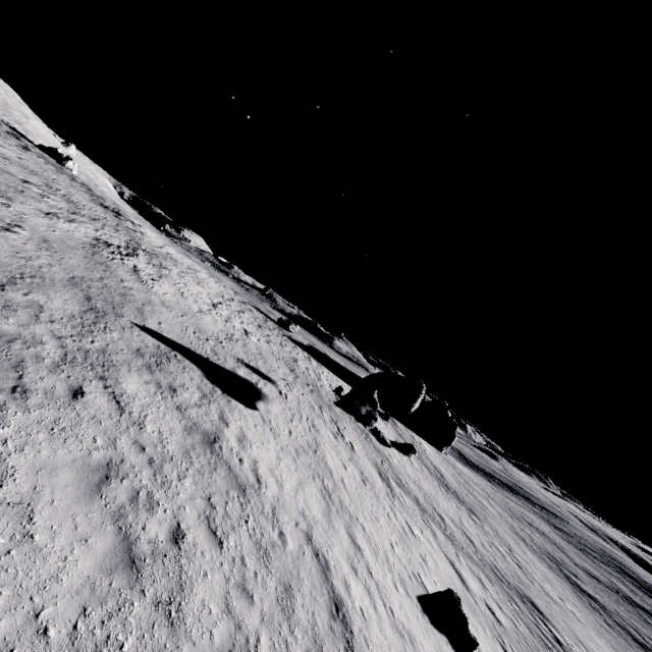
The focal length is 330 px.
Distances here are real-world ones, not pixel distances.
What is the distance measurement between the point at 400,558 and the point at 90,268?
1849 cm

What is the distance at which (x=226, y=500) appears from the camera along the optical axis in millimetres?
8805

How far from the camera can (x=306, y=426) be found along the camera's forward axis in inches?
722

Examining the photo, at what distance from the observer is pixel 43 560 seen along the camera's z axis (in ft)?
16.0

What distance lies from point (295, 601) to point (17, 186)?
67.3 ft

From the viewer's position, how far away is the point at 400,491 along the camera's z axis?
72.9 feet

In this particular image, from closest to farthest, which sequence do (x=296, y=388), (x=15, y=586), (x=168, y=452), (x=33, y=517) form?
(x=15, y=586) < (x=33, y=517) < (x=168, y=452) < (x=296, y=388)

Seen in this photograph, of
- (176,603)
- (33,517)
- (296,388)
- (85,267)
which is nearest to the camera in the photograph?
(33,517)

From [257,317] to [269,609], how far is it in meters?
28.0

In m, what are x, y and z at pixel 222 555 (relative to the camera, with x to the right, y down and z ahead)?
(-2.32, 5.14, 7.30)

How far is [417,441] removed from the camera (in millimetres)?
46000

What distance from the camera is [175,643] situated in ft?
17.3

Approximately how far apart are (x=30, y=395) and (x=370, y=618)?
34.6 feet

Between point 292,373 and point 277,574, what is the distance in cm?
1787

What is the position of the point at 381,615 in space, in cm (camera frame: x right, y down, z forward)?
(168, 879, 989)

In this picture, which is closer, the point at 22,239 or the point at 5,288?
the point at 5,288

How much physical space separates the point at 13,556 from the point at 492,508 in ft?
171

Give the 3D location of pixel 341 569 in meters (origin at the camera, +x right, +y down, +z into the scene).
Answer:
(0.49, 7.64, 10.20)

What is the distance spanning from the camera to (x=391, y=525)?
1622cm

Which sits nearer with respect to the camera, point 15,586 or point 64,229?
point 15,586

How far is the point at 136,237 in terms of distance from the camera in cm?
2423

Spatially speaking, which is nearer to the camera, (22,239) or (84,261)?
(22,239)

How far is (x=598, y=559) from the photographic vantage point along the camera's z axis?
2203 inches
